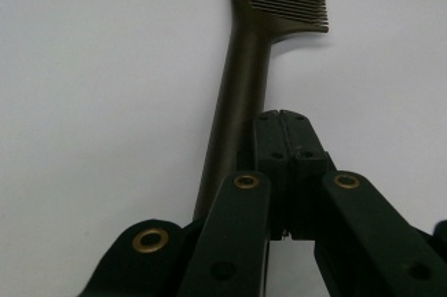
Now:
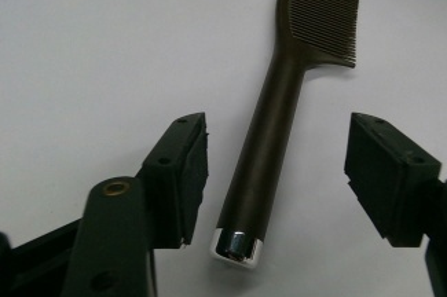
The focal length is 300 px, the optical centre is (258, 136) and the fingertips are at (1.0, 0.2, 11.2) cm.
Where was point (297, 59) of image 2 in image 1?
[260, 33]
